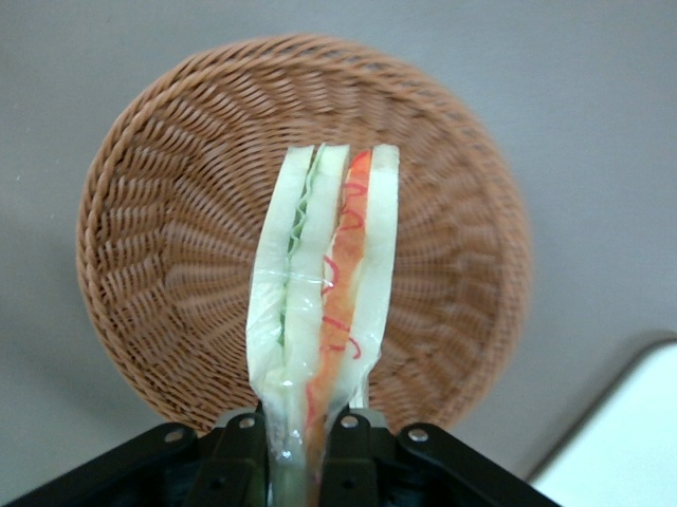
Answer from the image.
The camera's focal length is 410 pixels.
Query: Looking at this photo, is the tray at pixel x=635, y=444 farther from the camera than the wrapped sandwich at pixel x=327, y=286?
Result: yes
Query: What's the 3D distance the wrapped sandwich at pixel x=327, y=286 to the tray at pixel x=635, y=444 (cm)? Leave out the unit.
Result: 34.6
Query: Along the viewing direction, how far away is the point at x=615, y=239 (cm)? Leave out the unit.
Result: 29.6
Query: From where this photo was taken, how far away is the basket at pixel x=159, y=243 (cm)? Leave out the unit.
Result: 30.7
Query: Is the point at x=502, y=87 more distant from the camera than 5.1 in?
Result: yes
